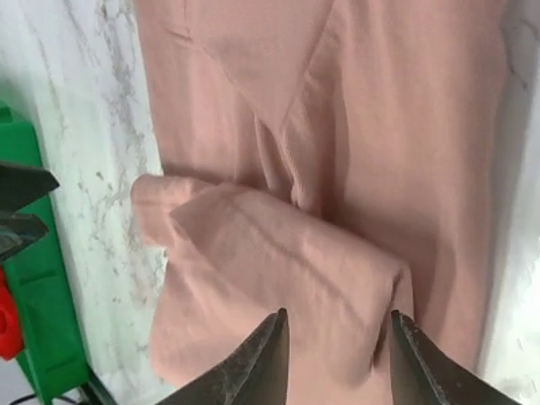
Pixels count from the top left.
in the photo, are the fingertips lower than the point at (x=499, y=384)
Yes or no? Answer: no
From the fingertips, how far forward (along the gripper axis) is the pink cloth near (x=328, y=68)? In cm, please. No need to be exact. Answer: approx. 9 cm
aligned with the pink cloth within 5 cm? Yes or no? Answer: yes
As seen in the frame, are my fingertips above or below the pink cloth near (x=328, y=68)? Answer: below
